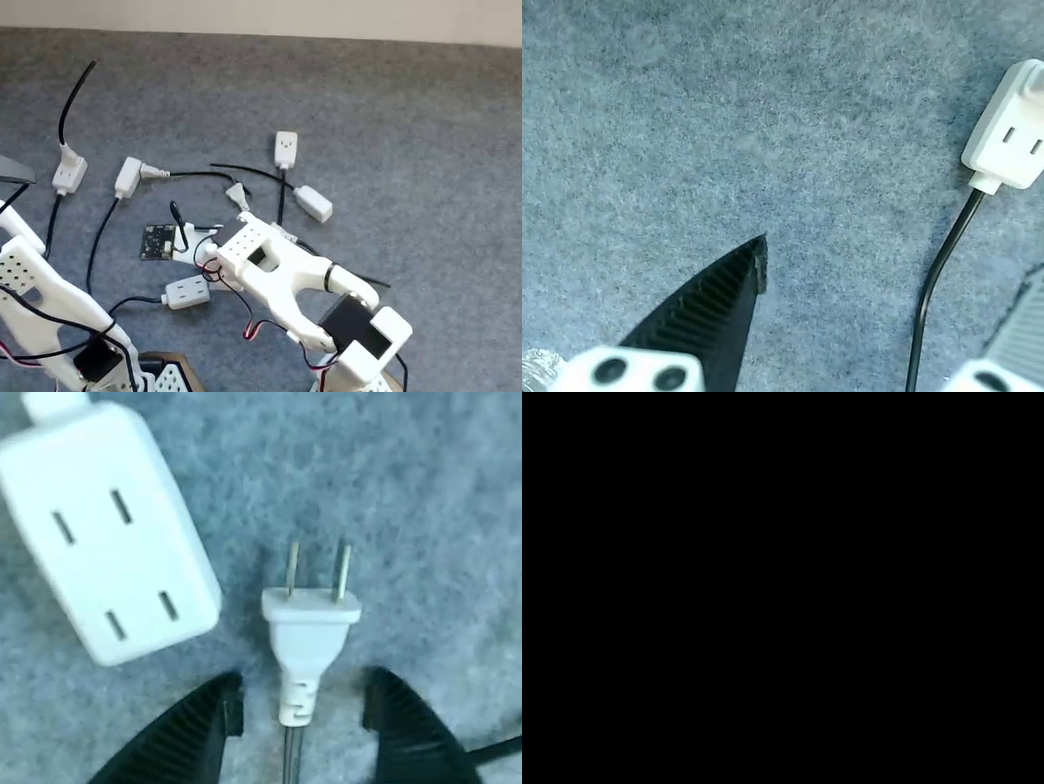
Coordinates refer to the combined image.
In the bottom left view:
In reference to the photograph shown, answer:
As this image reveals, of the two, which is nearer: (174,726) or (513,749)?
(174,726)

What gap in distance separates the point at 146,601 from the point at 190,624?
0.034 ft

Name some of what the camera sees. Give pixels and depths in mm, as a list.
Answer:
- white socket block (109,526): 82 mm
- loose white two-prong plug (310,623): 95 mm

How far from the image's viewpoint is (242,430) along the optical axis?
0.310 ft

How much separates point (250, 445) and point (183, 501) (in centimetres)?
2.0

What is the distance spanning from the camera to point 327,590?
105mm

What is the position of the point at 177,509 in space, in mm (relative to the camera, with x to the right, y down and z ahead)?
(-18, -16, 88)

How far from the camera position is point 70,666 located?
0.11 meters

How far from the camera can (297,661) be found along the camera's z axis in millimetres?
100

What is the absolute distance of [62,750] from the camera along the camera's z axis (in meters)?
0.12

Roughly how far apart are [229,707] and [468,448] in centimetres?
8.8

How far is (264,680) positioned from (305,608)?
0.104ft

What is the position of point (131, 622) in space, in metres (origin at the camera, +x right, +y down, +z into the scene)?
(-0.027, 0.007, 0.088)

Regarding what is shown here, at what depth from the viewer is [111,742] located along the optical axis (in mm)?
121

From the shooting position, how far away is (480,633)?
0.11 metres

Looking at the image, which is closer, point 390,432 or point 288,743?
point 390,432

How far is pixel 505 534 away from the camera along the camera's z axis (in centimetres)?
10.4
